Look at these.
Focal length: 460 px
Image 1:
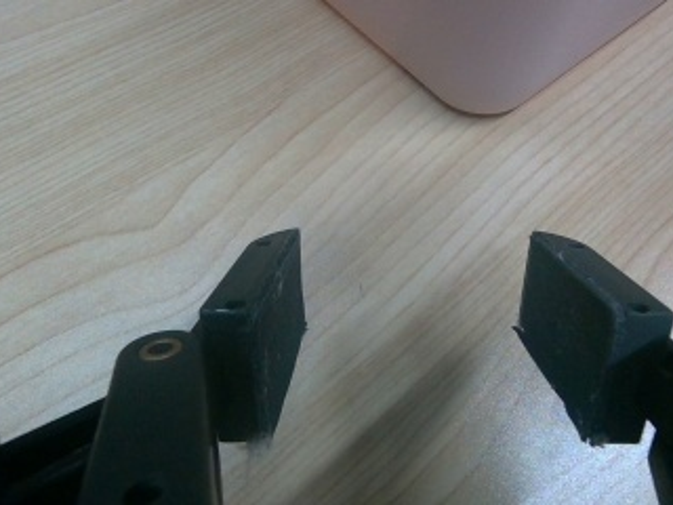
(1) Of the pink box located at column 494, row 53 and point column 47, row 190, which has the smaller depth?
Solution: The pink box located at column 494, row 53 is in front.
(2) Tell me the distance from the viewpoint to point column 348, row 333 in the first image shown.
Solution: 5.0 inches, roughly.
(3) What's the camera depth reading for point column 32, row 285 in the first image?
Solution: Roughly 5.5 inches from the viewpoint.
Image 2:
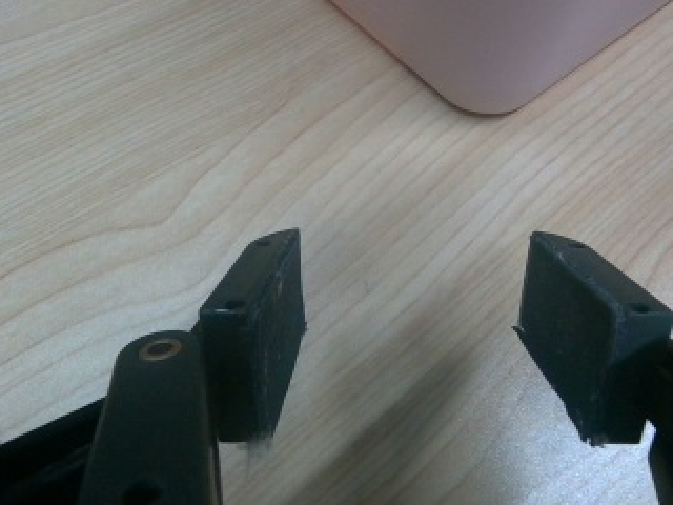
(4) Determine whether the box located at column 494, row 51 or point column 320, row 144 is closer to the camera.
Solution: Going with the box located at column 494, row 51.
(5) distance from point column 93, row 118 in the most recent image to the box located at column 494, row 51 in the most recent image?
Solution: It's about 5.3 inches.
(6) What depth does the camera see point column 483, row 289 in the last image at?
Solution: Roughly 5.2 inches from the viewpoint.
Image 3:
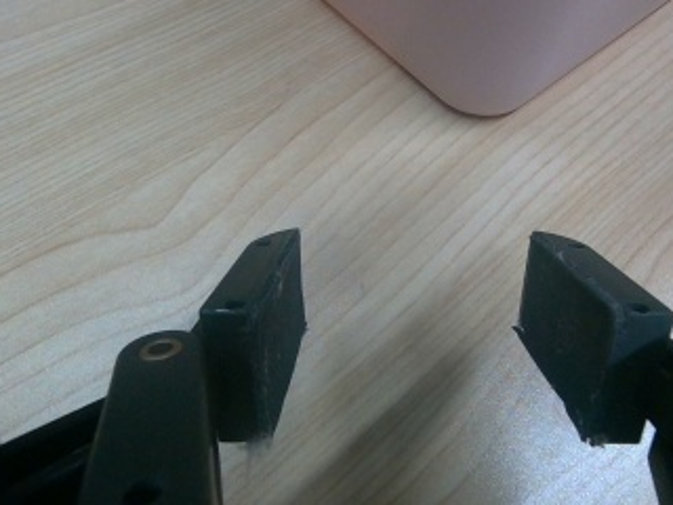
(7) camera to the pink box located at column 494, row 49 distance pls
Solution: Looks like 5.1 inches.
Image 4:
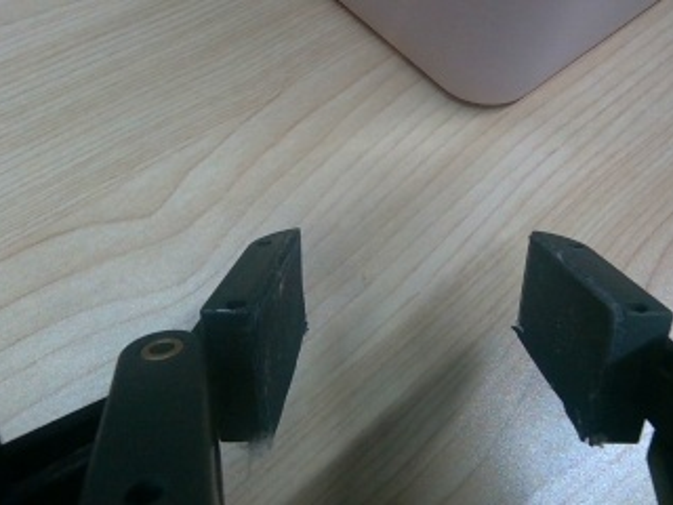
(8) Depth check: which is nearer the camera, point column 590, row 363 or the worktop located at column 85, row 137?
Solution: point column 590, row 363
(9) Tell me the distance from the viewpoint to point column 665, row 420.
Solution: About 2.6 inches.
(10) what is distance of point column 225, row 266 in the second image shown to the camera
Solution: Depth: 5.5 inches.
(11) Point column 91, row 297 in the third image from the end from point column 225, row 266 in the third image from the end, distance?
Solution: They're about 1.5 inches apart.
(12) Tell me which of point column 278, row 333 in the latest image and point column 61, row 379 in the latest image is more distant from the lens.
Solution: Point column 61, row 379 in the latest image lies farther out.
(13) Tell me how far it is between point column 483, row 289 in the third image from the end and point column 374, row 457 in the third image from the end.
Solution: Somewhere around 2.2 inches.
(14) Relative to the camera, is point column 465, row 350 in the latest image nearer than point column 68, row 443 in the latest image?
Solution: No.
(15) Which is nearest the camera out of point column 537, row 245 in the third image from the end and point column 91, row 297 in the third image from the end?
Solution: Point column 537, row 245 in the third image from the end is the nearer one.
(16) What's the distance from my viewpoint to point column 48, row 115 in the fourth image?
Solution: About 6.2 inches from the camera.
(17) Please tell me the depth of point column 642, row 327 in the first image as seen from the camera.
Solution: I'd estimate 2.6 inches.
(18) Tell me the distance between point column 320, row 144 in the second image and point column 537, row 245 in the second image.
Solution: Best guess: 3.4 inches.
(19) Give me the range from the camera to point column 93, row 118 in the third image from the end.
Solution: Point column 93, row 118 in the third image from the end sits about 6.5 inches away.
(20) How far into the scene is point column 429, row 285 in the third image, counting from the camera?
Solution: About 5.2 inches from the camera.
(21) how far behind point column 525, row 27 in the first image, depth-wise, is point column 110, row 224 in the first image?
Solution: Close to 1.0 inches.
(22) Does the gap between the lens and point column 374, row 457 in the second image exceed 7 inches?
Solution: No.
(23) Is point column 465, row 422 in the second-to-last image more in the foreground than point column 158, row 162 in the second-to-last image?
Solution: Yes.
